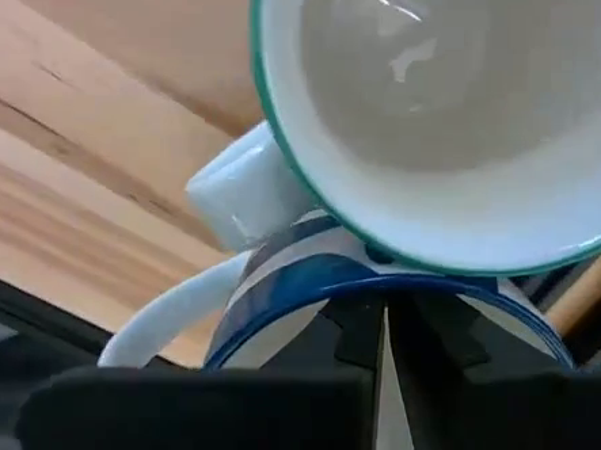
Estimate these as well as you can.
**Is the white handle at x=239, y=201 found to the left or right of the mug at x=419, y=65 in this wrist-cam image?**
Left.

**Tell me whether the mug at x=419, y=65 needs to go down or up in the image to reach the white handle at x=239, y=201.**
Down.

